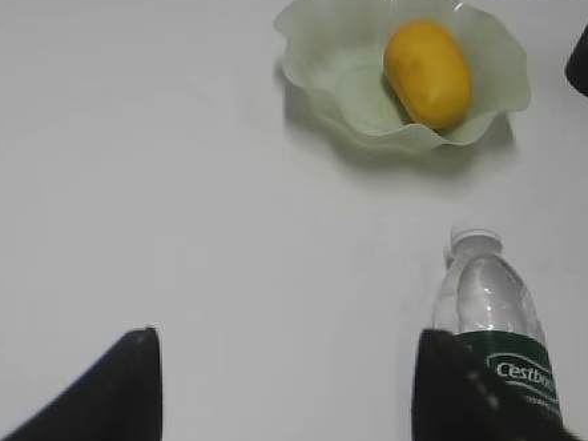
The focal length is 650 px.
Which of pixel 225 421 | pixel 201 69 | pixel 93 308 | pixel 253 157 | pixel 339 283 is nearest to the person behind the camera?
pixel 225 421

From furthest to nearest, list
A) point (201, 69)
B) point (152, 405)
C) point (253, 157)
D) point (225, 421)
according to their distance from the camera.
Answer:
point (201, 69), point (253, 157), point (225, 421), point (152, 405)

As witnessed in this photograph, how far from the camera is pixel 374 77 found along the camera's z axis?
586mm

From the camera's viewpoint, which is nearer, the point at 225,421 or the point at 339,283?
the point at 225,421

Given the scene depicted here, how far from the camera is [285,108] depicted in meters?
0.546

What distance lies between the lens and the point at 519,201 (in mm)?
508

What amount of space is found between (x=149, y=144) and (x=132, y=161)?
23 mm

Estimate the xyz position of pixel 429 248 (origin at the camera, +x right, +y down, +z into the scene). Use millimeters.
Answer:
(95, 19, 465)

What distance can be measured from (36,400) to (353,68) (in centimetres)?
38.5

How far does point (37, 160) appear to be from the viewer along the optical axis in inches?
18.62

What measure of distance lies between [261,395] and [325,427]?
0.131 ft

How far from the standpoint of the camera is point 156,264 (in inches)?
16.80

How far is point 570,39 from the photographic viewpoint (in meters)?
0.673

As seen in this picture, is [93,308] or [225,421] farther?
[93,308]

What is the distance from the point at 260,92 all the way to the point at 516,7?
12.80 inches

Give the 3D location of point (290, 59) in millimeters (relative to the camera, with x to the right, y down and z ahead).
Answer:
(-3, -128, 515)

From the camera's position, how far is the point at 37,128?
49.4 cm

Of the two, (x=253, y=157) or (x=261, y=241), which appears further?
(x=253, y=157)

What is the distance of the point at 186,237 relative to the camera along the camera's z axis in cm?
44.4

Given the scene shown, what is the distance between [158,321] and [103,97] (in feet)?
0.716

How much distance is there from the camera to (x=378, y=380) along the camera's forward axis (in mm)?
394

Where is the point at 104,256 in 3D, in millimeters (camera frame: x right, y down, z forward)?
(-124, 24, 426)

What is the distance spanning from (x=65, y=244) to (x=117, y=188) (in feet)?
0.193
